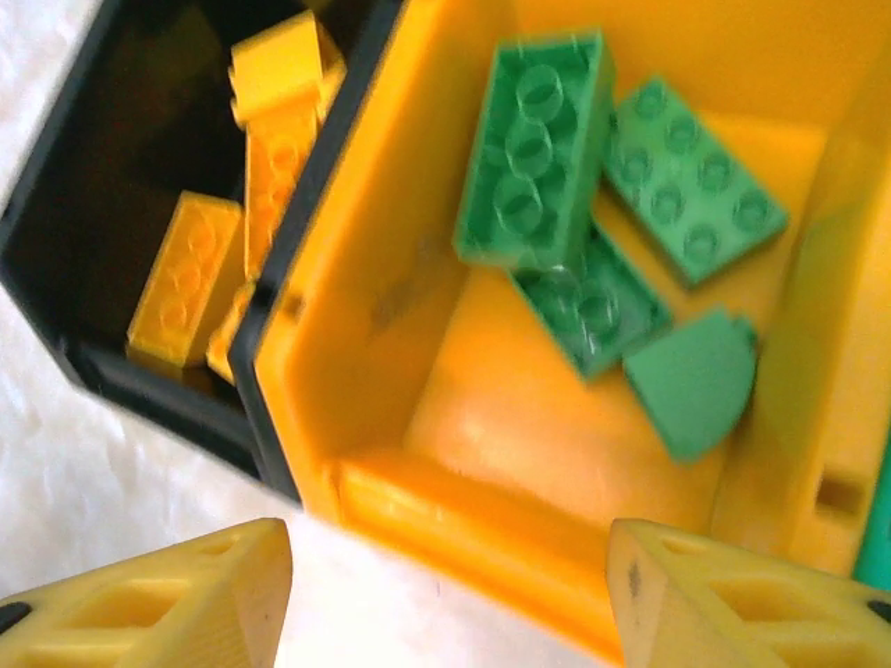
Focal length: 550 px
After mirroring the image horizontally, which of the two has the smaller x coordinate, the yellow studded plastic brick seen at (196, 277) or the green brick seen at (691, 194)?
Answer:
the green brick
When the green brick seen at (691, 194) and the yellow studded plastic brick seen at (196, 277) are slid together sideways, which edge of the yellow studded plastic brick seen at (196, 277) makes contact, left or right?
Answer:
right
